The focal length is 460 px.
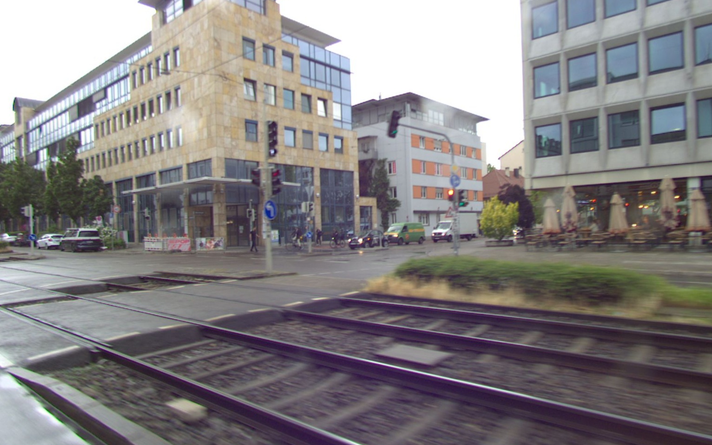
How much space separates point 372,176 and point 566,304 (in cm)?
5257

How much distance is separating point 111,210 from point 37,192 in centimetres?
2582

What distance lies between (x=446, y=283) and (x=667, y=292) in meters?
3.72

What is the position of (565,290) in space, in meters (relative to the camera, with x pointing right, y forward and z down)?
(3.52, 7.76, 1.11)

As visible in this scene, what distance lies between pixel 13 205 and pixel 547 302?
66576 millimetres

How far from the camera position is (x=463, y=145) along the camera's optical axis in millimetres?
66157

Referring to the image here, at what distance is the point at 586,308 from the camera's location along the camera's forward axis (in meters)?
7.58

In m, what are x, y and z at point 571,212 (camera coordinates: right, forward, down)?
(10.94, 23.49, -0.48)

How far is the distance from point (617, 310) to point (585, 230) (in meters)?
20.8

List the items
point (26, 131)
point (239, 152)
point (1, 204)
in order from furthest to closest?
point (26, 131) → point (1, 204) → point (239, 152)

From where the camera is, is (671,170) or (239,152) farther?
(239,152)

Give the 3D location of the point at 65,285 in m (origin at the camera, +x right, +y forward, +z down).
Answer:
(-8.30, 13.29, 1.75)

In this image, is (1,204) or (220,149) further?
(1,204)

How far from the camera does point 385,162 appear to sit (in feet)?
191

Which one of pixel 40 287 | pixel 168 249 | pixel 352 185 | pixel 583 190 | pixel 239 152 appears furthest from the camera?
pixel 352 185

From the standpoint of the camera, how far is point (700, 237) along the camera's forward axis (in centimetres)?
2098

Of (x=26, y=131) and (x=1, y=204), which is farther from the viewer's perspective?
(x=26, y=131)

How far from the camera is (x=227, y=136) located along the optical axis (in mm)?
36635

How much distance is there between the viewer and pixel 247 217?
3517 centimetres

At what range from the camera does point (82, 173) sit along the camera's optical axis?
47.5 meters

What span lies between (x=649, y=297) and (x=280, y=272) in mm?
12195

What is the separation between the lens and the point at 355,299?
948 centimetres

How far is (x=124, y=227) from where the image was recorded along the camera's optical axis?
156 feet
